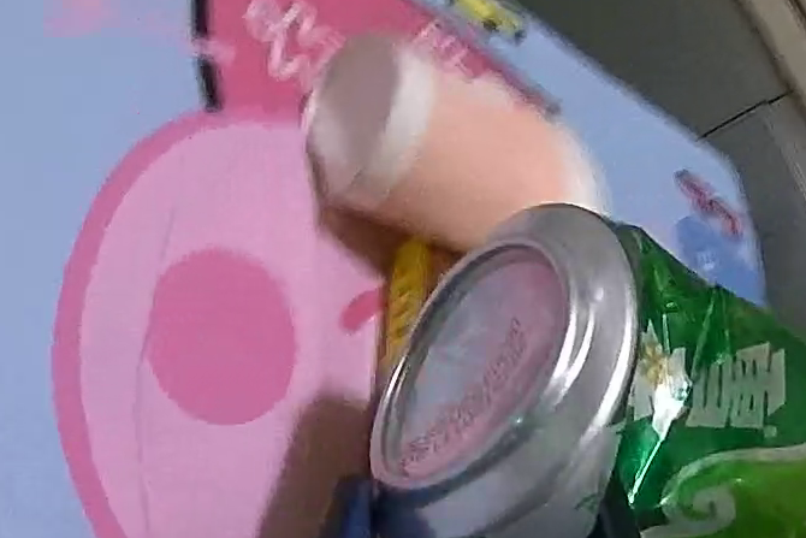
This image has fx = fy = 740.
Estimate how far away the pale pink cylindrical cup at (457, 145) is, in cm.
22.6
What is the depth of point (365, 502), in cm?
11.7
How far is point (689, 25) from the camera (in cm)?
80.0
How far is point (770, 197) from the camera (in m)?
0.765
